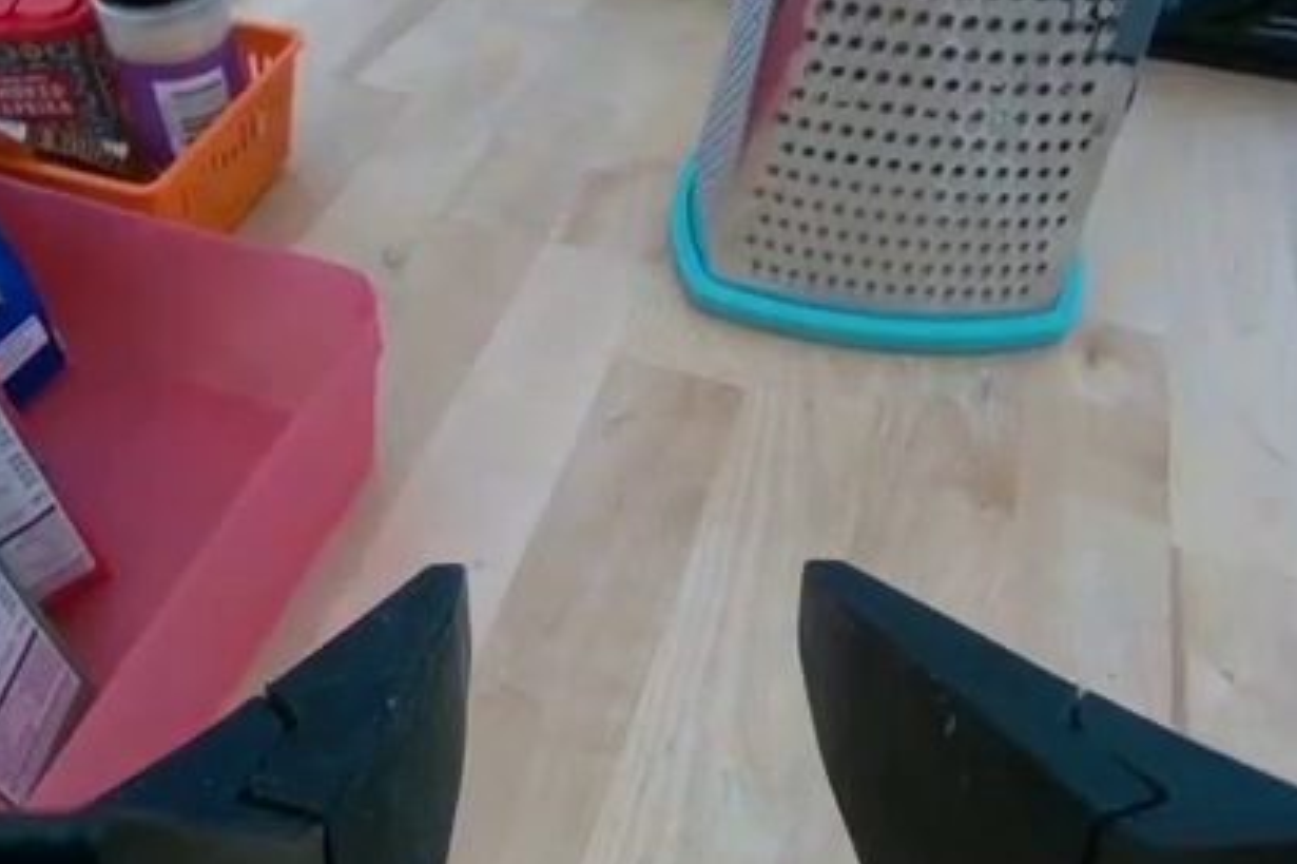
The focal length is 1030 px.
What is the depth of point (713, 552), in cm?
31.6
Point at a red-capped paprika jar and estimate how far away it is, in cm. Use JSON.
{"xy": [1, 23], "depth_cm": 36.9}
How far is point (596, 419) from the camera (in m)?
0.35
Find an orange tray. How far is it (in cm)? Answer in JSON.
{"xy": [204, 191], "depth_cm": 38.2}
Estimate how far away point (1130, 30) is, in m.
0.29
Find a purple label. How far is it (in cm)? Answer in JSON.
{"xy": [178, 93], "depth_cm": 37.7}
